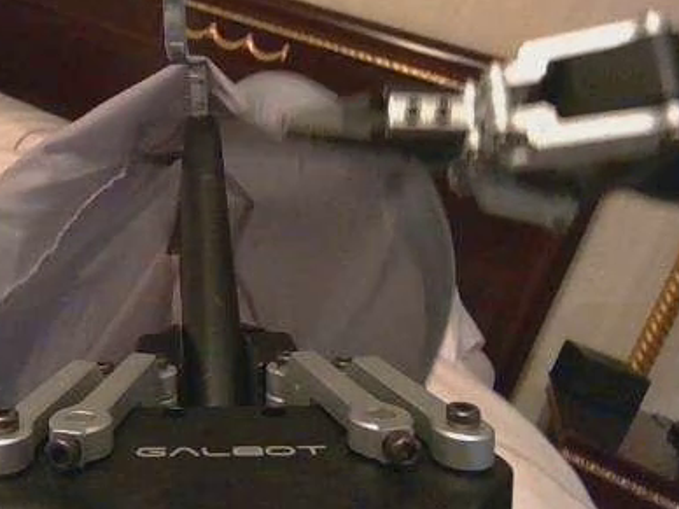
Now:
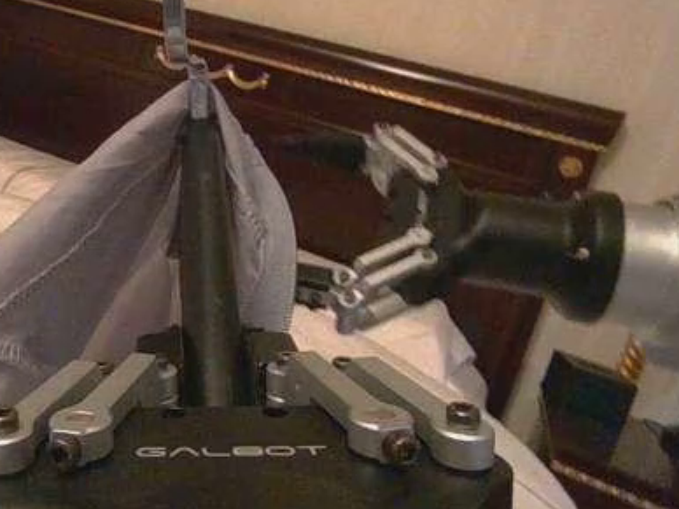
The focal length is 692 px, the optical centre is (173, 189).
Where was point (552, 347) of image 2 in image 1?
[563, 336]
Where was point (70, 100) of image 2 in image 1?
[85, 64]
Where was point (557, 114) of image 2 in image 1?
hidden
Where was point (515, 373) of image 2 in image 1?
[525, 357]
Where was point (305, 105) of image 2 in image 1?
[324, 80]
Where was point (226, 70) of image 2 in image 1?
[246, 41]
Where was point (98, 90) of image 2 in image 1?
[114, 55]
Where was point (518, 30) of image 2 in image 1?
[549, 13]
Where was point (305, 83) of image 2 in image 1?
[326, 57]
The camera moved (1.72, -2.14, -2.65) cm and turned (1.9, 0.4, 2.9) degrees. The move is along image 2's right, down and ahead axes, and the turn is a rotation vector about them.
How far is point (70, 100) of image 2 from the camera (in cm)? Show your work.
In image 1: (85, 64)
Lens distortion: small
With the camera's turn undone = (85, 64) rotated by (-1.9, -0.4, -2.9) degrees = (75, 92)
Disparity in y = 92 - 100 = -8 px, too small to triangulate
Depth ≈ 211.7 cm
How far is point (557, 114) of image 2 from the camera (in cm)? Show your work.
In image 1: hidden, so can't triangulate
Depth ≈ 154.2 cm
